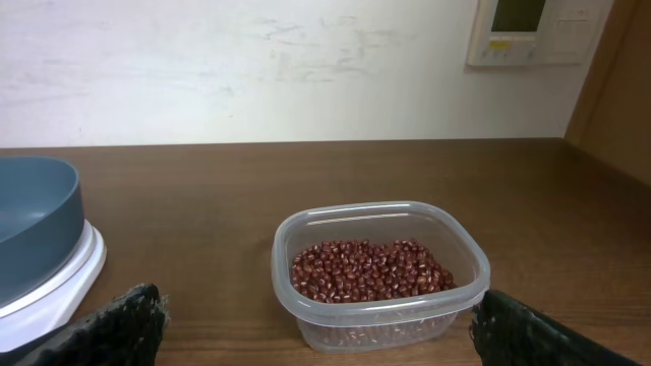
Q: I need the approach-axis distance from the fingertips to the bowl near (358, 326). Reply in plain English.
A: To be level with the bowl near (358, 326), the gripper must still advance 8.2 cm.
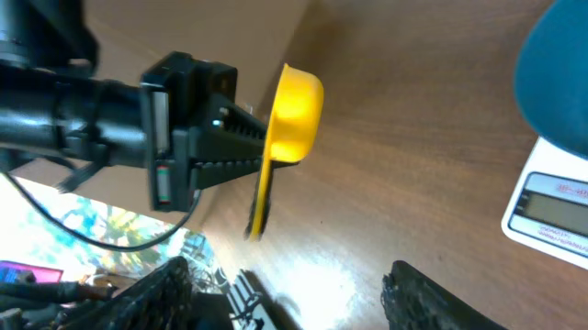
Q: I need the approach-axis distance from the fingertips to the yellow scoop near (295, 117). Reply in plain English.
A: To be level with the yellow scoop near (295, 117), the gripper must still advance 9.8 cm.
